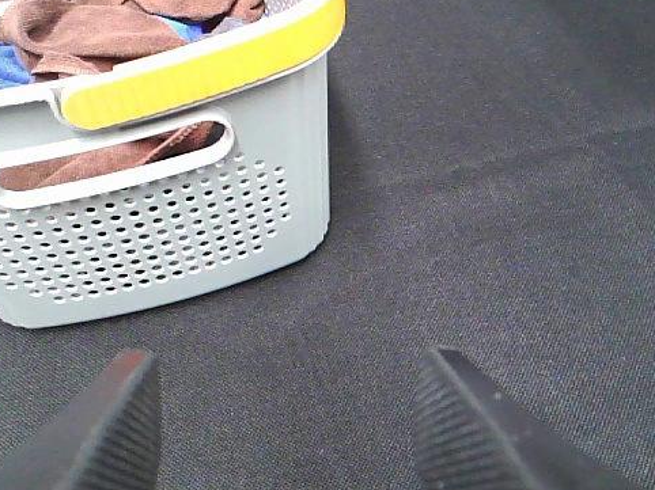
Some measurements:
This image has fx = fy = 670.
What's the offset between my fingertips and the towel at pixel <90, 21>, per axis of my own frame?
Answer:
Left: 12.9 centimetres, up: 3.6 centimetres and forward: 38.8 centimetres.
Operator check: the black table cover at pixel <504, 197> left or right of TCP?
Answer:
Right.
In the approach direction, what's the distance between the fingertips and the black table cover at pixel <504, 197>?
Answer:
Around 34.1 centimetres.
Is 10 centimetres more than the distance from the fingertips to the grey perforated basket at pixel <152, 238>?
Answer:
No.
